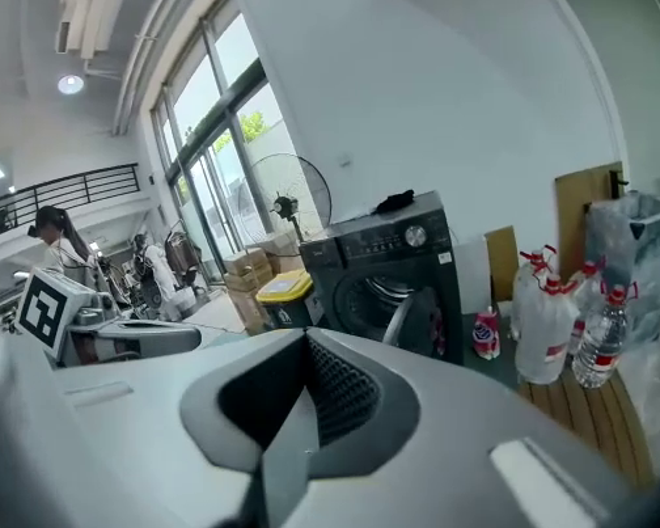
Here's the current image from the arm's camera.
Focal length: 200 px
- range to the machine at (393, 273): 0.72 metres
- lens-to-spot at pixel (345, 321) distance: 0.98 metres
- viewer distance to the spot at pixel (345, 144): 1.31 metres
